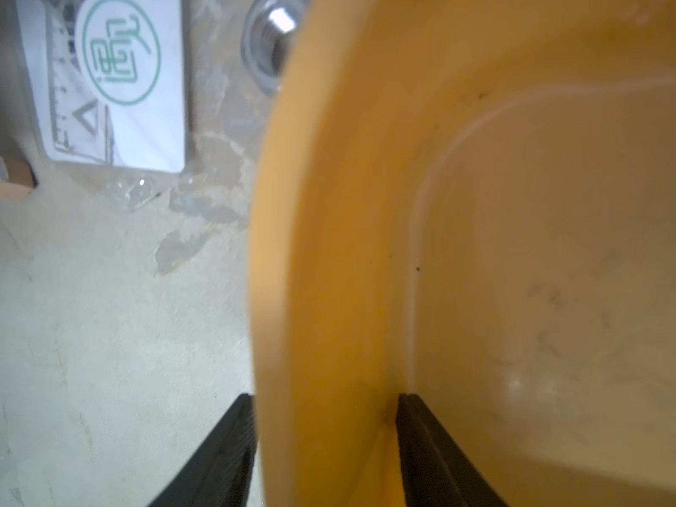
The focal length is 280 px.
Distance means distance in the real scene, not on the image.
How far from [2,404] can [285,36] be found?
0.305 metres

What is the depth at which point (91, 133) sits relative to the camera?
115 millimetres

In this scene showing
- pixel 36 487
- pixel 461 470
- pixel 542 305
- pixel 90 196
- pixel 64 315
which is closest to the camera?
pixel 461 470

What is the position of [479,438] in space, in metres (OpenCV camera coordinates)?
(0.047, 0.058, 0.098)

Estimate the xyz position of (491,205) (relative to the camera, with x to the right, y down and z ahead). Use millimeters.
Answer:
(44, -13, 83)

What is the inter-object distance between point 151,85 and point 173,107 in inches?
0.44

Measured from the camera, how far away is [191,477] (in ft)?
0.203

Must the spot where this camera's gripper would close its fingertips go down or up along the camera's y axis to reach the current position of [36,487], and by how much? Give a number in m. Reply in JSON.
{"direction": "down", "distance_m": 0.117}

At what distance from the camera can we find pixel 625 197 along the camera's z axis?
0.076 metres

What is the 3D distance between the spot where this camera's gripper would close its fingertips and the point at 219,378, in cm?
6.3

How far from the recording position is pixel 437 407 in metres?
0.098

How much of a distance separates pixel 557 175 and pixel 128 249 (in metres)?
0.166

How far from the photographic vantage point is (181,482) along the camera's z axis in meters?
0.061

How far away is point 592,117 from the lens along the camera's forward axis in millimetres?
74

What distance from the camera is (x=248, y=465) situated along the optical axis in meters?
0.089

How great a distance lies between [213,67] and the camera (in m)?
0.099

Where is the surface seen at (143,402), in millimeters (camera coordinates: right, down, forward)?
(-105, 75, 150)

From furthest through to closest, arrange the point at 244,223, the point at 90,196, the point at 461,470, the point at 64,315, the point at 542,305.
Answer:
1. the point at 64,315
2. the point at 90,196
3. the point at 244,223
4. the point at 542,305
5. the point at 461,470

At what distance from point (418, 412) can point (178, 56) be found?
0.135m

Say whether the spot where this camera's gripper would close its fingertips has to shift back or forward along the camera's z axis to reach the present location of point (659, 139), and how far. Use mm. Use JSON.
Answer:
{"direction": "back", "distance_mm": 24}

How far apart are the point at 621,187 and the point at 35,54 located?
0.698 ft

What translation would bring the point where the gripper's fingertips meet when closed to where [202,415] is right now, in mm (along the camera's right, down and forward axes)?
(-64, 25, 44)

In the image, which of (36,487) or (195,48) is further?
(36,487)

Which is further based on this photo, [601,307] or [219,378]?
[219,378]

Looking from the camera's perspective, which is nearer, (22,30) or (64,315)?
(22,30)

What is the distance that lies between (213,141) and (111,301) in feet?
0.324

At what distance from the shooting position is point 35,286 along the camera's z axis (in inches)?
6.21
